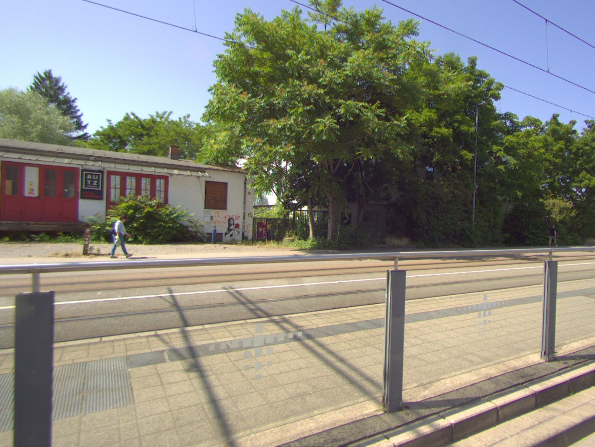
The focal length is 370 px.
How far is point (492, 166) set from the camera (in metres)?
24.1

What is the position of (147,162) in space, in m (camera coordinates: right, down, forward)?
(-8.17, -3.20, 20.50)

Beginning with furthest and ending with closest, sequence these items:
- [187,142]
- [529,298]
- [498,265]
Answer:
[187,142] > [498,265] > [529,298]

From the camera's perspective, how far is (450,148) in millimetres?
23957

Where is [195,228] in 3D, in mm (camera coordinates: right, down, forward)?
(-5937, 286, 21793)

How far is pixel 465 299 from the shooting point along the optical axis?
223 inches

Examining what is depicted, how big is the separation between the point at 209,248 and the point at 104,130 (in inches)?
1000

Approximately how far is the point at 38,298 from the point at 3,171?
48.8ft

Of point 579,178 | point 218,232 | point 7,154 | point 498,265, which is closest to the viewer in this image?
point 498,265

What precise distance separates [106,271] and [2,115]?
33.9 m

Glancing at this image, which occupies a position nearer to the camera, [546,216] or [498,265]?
[498,265]

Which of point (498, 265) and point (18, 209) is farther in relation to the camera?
point (18, 209)

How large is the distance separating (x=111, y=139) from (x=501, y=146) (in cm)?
3498

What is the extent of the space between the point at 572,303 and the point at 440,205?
57.8 feet

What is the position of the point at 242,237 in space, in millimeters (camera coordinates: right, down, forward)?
(-3406, 825, 23041)

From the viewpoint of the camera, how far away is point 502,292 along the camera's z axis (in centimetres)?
631

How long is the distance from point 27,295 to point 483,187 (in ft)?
83.6

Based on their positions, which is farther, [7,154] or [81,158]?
[81,158]

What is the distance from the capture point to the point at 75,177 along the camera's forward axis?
19.0m

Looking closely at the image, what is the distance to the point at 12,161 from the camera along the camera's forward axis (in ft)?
58.3

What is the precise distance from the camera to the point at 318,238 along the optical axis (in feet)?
65.3

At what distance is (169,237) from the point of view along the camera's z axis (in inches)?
779

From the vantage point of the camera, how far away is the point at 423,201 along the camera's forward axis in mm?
21979
